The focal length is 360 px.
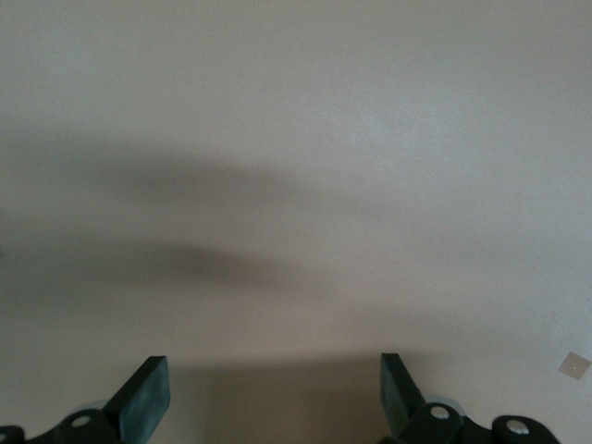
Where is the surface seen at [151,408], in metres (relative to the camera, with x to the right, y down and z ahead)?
(-0.055, 0.068, 0.133)

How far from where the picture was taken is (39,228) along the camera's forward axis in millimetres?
292

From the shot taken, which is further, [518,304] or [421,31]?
[518,304]

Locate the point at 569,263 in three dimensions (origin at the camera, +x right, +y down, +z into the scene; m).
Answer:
(0.260, 0.036, 0.342)

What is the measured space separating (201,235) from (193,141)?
3.06 inches

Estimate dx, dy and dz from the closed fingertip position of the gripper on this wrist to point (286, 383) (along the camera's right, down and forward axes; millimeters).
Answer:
(-2, 89, 178)

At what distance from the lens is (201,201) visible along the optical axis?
0.299 m

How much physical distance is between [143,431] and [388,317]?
0.253m

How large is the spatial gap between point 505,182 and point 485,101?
0.074 meters

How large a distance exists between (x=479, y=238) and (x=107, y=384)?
36.8 cm

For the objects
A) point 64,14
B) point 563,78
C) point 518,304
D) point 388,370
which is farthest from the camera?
point 518,304

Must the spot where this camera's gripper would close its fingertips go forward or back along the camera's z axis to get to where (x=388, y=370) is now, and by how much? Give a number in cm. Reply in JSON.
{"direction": "back", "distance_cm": 3.1}

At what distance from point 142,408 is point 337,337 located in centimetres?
23.3

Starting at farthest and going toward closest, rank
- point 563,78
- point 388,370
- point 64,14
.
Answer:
1. point 563,78
2. point 64,14
3. point 388,370

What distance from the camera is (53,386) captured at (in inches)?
12.69

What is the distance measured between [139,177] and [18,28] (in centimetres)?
13.2

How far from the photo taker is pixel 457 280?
33.6 centimetres

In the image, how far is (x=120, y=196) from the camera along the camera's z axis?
29.3 cm

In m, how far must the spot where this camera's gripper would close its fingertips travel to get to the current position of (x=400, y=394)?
0.065

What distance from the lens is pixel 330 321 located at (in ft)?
1.092

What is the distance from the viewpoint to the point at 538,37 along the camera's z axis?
0.971 ft

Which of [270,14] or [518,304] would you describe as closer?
[270,14]

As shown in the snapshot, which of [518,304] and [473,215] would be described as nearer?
[473,215]

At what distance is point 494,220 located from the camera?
0.326m

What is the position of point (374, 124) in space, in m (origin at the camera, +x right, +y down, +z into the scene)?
(0.063, -0.085, 0.299)

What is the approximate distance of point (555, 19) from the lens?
294mm

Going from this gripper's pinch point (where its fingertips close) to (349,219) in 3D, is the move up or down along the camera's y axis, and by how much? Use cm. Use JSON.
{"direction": "up", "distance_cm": 6.8}
